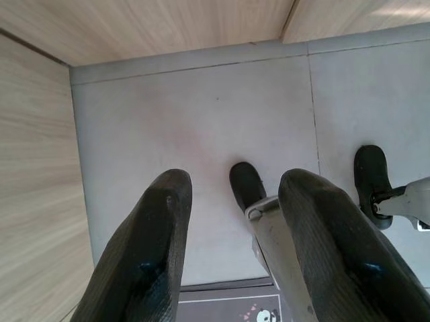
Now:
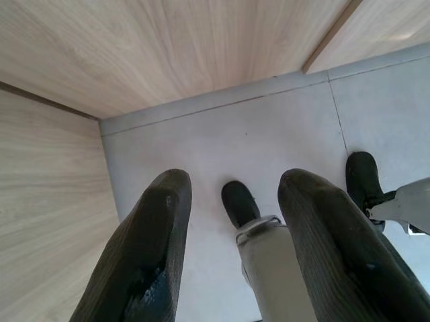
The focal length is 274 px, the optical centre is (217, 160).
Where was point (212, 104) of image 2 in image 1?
[186, 65]
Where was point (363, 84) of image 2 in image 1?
[342, 62]
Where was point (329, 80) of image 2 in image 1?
[308, 54]
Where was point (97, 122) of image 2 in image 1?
[68, 69]
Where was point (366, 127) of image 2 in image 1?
[338, 107]
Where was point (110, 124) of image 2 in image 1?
[81, 73]
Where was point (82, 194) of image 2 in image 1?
[37, 134]
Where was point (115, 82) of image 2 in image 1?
[74, 21]
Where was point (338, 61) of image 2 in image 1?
[316, 33]
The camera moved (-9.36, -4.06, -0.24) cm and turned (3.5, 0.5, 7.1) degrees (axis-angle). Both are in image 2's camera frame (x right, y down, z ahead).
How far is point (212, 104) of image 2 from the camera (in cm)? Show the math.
Match in image 1: (186, 65)
Lens distortion: small
Without the rotation = (186, 65) rotated by (-3.5, -0.5, -7.1) degrees = (174, 88)
Disparity in x = 174 - 212 = -38 px
Pixels from centre = 174 - 217 = -43 px
Depth = (focal length · move right - pixels from centre · move ahead) / disparity = (274 · (-9.36) - (-43) · (-0.24)) / (-38) = (-2564.64 - 10.32) / (-38) = -2574.96 / (-38) = 67.8 cm
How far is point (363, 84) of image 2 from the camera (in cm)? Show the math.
Match in image 1: (342, 62)
Lens distortion: small
Without the rotation = (342, 62) rotated by (-3.5, -0.5, -7.1) degrees = (325, 67)
Disparity in x = 325 - 363 = -38 px
Pixels from centre = 325 - 217 = 108 px
Depth = (focal length · move right - pixels from centre · move ahead) / disparity = (274 · (-9.36) - 108 · (-0.24)) / (-38) = (-2564.64 - (-25.92)) / (-38) = -2538.72 / (-38) = 66.8 cm
